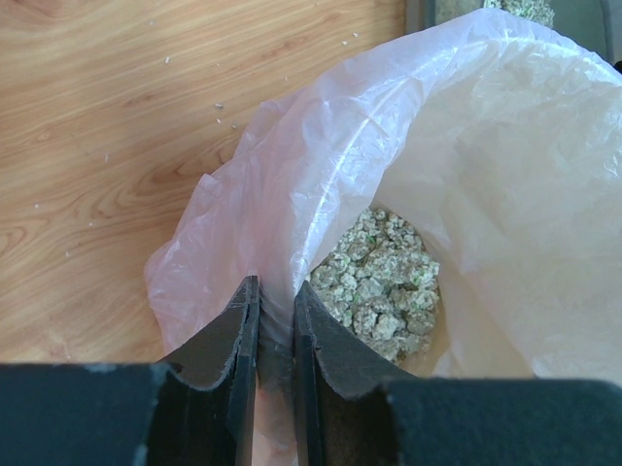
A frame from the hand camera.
Can you see whether the surface at (482, 361) or the surface at (279, 443) is farther from the camera?
Answer:
the surface at (482, 361)
What depth does the camera see the surface at (451, 323) at (cm)?
Answer:
35.0cm
Please report the distance between the lens and the surface at (192, 78). Report lengths in cm.
Answer:
36.6cm
What distance is the surface at (610, 339) from the camera at (cm)?
Answer:
25.4cm
Are the camera and the surface at (5, 266) separated by more than 20cm?
Answer:
yep
Please report the distance between the lens and the surface at (586, 238). Report lengths in cm.
Answer:
25.9cm
Let me check the distance from the surface at (482, 361) to the surface at (610, 339). Report lengths in cm.
Answer:
8.5cm
